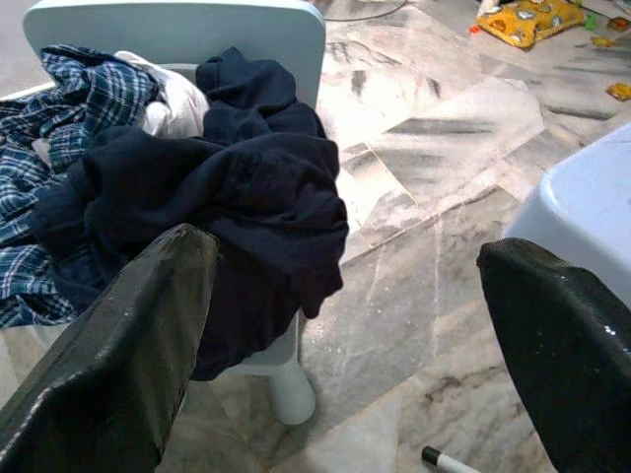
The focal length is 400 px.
**Question:** Is distance camera to point column 455, row 231 smaller than 30 inches? Reply YES or NO.
**Answer:** NO

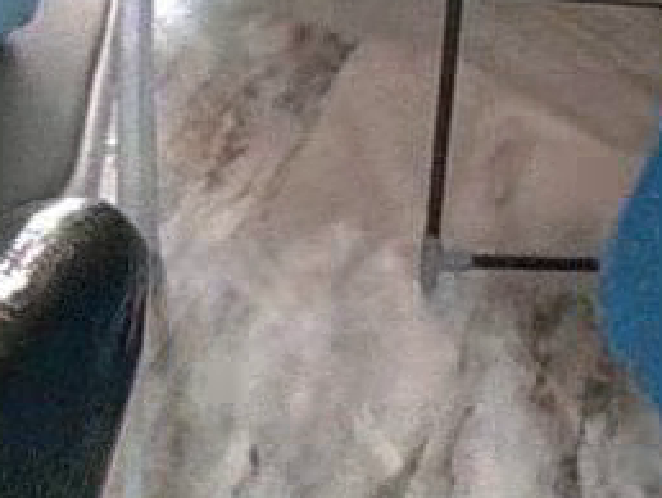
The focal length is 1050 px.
**Question:** Is distance camera to point column 270, row 70 smaller than 30 inches? Reply YES or NO.
**Answer:** NO

